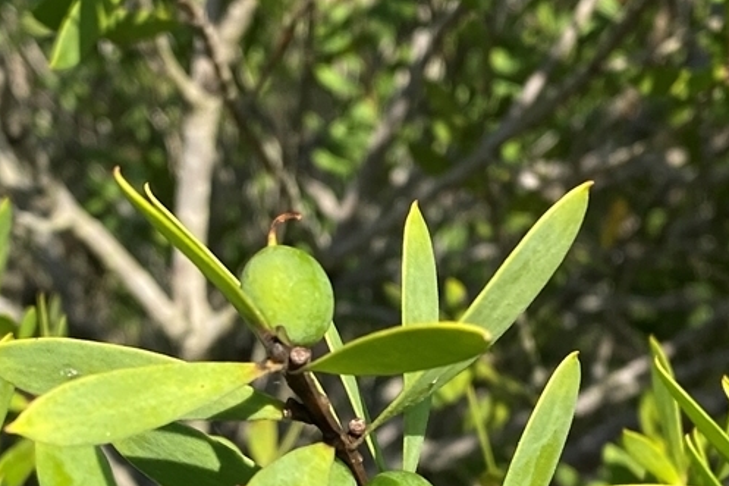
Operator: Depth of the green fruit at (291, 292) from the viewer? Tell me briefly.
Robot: The green fruit at (291, 292) appears at a camera distance of 0.200 m.
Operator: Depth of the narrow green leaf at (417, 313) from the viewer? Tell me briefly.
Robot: The narrow green leaf at (417, 313) appears at a camera distance of 0.224 m.
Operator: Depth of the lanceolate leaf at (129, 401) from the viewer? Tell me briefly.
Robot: The lanceolate leaf at (129, 401) appears at a camera distance of 0.189 m.
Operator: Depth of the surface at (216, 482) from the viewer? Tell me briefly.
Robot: The surface at (216, 482) appears at a camera distance of 0.229 m.
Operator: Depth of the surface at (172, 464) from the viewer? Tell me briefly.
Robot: The surface at (172, 464) appears at a camera distance of 0.226 m.
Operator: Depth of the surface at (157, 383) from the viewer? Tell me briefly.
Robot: The surface at (157, 383) appears at a camera distance of 0.191 m.
